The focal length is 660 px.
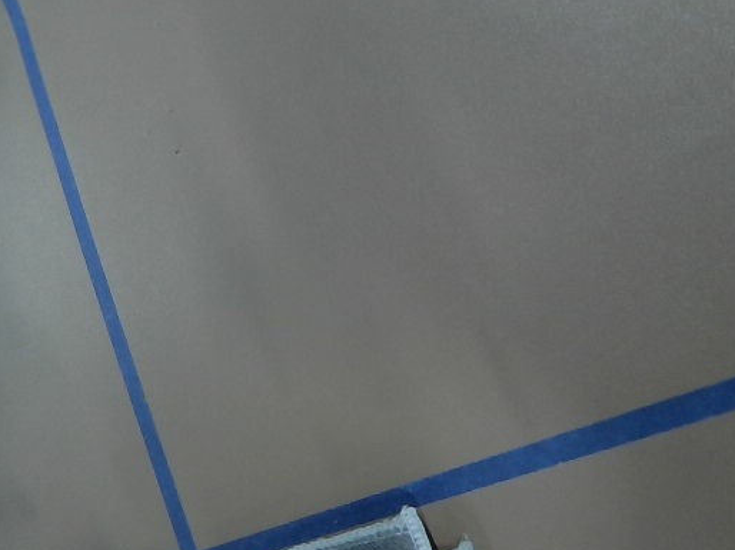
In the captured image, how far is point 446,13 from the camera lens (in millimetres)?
262

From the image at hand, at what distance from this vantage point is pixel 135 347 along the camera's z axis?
13.16 inches

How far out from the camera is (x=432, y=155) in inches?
10.44

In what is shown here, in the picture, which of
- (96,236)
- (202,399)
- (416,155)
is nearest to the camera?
(416,155)

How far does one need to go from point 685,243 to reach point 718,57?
0.063m

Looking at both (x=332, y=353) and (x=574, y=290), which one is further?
(x=332, y=353)

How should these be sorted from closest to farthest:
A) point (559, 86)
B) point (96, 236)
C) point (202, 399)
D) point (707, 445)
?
point (707, 445) → point (559, 86) → point (202, 399) → point (96, 236)

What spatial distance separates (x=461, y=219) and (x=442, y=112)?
1.73 inches

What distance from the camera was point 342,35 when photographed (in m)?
0.283

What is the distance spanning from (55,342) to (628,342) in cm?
29.3

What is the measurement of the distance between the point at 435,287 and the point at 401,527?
0.095 metres

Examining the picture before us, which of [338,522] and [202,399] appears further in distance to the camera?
[202,399]

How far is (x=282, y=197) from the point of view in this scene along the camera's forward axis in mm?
296

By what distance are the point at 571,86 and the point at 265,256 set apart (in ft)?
0.484

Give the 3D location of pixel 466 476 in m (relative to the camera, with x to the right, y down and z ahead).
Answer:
(0.039, 0.079, 0.258)

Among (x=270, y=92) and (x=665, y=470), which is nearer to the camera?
(x=665, y=470)

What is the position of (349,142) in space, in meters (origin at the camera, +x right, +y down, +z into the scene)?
(-0.008, -0.057, 0.281)

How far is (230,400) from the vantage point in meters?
0.308

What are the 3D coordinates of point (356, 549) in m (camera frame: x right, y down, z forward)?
(-0.004, 0.111, 0.268)

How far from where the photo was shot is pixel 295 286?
0.293m

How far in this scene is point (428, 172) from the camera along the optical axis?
26.6 cm

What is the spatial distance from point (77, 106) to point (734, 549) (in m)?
0.357

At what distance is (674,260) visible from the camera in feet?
0.744
